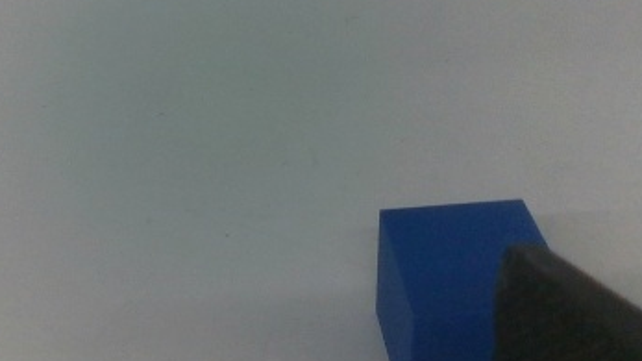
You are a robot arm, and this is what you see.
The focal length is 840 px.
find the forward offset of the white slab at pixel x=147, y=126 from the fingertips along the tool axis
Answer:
30.8 centimetres or so.
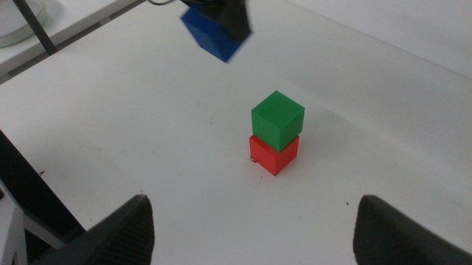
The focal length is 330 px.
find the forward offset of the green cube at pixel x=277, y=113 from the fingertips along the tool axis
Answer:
29.7 centimetres or so.
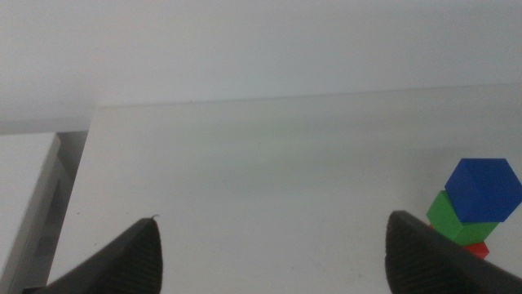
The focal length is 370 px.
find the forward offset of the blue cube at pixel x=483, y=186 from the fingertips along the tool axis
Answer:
22.9 centimetres or so.
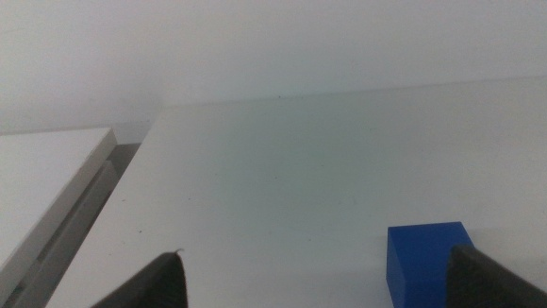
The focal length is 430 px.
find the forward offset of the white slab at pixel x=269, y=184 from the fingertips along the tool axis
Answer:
30.7 centimetres or so.
